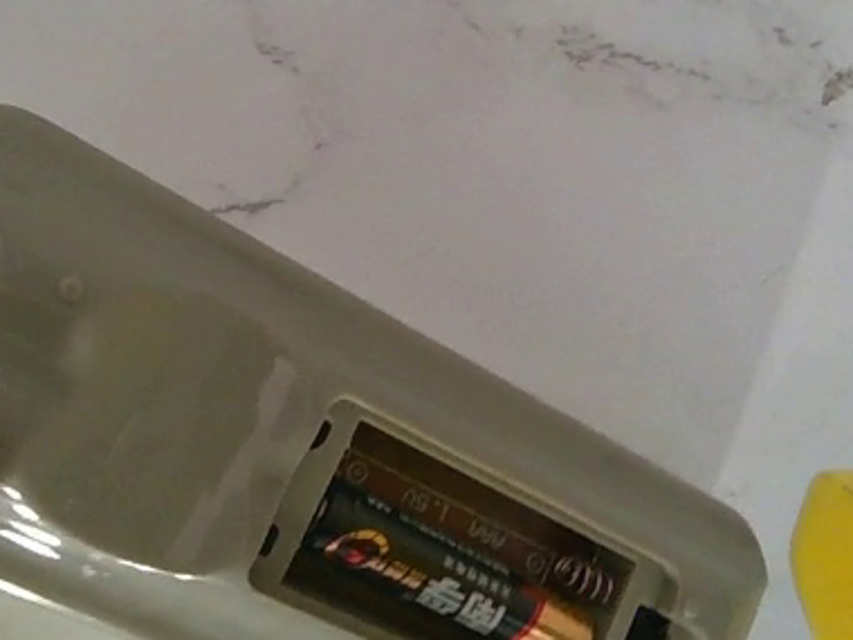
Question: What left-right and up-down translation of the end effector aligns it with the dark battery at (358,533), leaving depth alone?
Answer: left: 0.2 centimeters, down: 0.9 centimeters

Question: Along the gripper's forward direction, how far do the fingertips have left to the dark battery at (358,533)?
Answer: 0.5 centimeters

